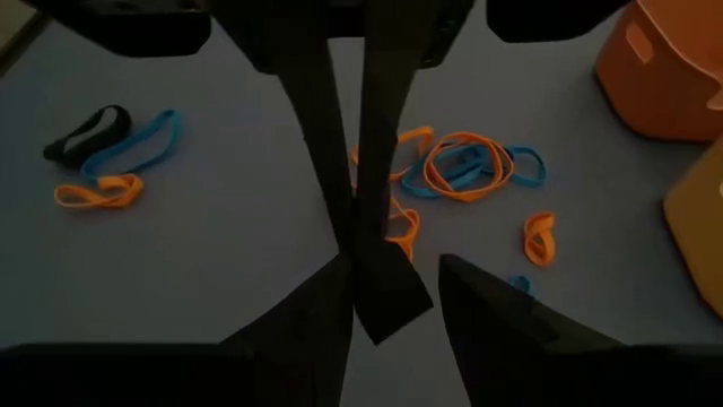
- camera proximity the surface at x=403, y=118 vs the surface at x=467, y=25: The surface at x=403, y=118
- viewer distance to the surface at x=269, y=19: 0.096 m
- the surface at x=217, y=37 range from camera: 0.341 m
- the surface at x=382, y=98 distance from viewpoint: 0.105 m
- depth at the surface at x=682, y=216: 0.273 m
